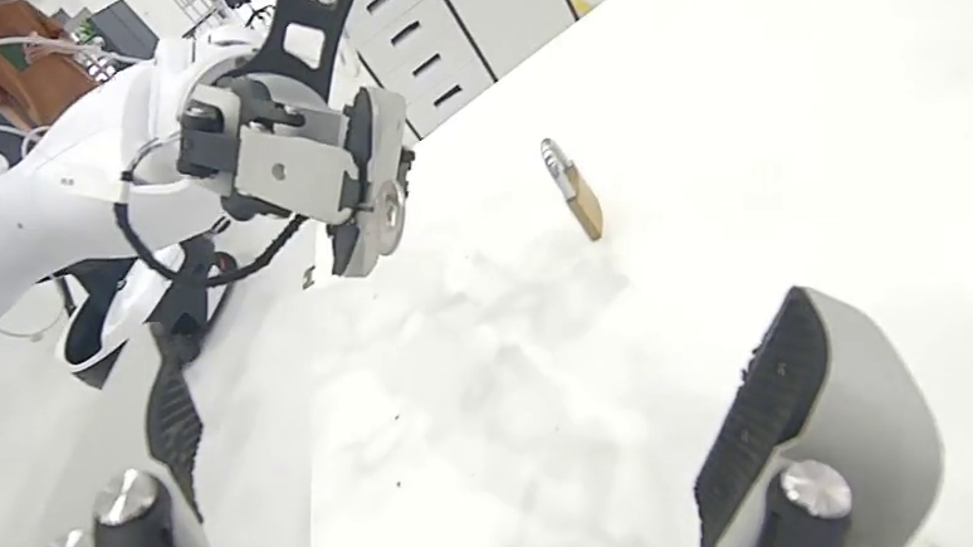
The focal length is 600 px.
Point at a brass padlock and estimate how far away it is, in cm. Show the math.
Pixel: (578, 198)
Edges: (542, 139), (602, 234)
Span in the image = sqrt((602 - 542)**2 + (234 - 139)**2) = 112 px
Real span ~ 6.9 cm
Depth = focal length * real span / span in the image = 600 * 6.9 / 112 = 37.0 cm
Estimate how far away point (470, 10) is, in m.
2.244
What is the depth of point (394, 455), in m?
0.363
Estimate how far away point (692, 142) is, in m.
0.370
